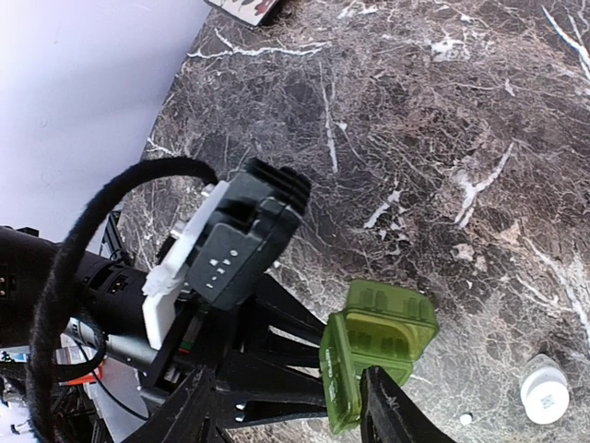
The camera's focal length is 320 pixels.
Input: Is the white bottle at [541, 368] lost if only the left half of the frame is kept?
Output: Yes.
Input: Imagine wiping the image blank with a sideways stroke beginning at the left border. Does the green pill organizer at [385, 327] vanish ahead of the centre point?
Output: No.
